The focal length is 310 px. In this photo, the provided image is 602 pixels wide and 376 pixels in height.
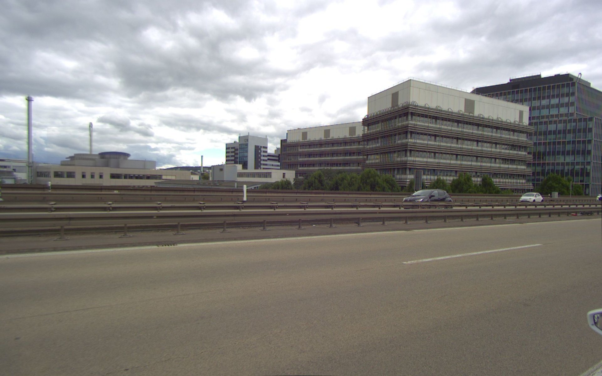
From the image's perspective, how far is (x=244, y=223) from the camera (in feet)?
34.6

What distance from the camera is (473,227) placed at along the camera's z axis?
12.4 meters

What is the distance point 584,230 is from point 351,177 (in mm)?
36841

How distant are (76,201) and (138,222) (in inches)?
65.1

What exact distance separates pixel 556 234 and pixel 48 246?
15002mm

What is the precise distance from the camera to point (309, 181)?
58.0 metres

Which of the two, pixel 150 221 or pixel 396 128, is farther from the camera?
pixel 396 128

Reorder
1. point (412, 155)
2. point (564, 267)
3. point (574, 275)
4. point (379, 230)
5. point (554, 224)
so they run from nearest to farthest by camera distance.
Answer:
1. point (574, 275)
2. point (564, 267)
3. point (379, 230)
4. point (554, 224)
5. point (412, 155)

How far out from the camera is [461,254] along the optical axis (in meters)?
7.19

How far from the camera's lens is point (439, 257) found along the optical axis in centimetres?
680

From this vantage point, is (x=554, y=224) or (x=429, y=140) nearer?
(x=554, y=224)

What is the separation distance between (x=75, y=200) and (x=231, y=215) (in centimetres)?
447

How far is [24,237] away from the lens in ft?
23.6

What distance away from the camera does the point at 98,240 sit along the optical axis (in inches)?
282

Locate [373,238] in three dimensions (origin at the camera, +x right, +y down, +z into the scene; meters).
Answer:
(2.04, 1.36, 9.01)

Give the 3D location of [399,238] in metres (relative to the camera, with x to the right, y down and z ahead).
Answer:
(2.86, 1.38, 9.15)

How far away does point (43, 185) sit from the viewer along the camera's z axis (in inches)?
381

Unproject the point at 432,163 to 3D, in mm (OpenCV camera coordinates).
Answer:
(32710, -6543, 77943)

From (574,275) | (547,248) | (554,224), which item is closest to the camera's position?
(574,275)

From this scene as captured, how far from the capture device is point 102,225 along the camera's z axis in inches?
335

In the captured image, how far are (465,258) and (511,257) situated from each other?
45.4 inches

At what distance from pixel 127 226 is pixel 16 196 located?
13.0 ft

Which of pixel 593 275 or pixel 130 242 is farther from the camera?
pixel 130 242
